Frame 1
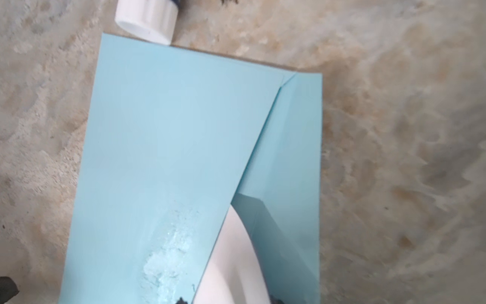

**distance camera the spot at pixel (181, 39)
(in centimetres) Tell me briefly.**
Its depth is about 12.8 centimeters.

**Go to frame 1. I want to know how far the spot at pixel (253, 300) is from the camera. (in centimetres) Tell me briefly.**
The camera is 9.0 centimeters from the spot at pixel (253, 300).

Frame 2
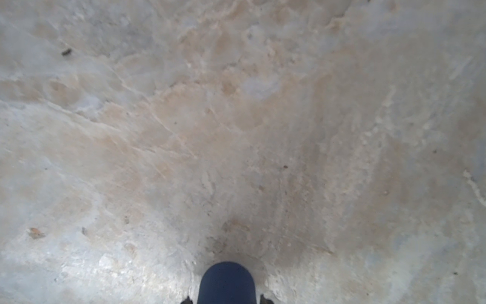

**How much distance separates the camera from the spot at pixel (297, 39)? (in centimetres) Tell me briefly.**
9.4 centimeters, roughly.

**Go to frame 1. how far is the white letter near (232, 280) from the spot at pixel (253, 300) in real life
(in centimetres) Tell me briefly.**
Estimated: 1.2 centimeters.

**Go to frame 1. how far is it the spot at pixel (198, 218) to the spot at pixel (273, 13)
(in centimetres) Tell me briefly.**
Estimated: 9.4 centimeters.

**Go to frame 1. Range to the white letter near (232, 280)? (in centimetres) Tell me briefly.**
The white letter near (232, 280) sits about 9.8 centimeters away.

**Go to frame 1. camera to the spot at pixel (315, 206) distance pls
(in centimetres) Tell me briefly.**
The camera is 11.0 centimeters from the spot at pixel (315, 206).

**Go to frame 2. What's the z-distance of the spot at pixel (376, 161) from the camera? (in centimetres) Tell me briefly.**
About 10.5 centimeters from the camera.

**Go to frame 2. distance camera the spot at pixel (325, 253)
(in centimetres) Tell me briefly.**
Roughly 11.0 centimeters from the viewpoint.

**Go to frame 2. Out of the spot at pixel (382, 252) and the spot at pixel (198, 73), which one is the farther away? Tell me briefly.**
The spot at pixel (382, 252) is further away.

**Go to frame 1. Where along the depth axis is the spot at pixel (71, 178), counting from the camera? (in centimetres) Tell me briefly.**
That's 15.1 centimeters.

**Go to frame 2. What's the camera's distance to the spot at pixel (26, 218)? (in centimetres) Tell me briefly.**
Roughly 9.6 centimeters.

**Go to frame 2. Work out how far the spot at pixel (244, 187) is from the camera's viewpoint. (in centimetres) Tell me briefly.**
About 10.2 centimeters from the camera.

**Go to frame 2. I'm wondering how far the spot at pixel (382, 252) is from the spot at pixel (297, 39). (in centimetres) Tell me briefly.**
That's roughly 9.1 centimeters.

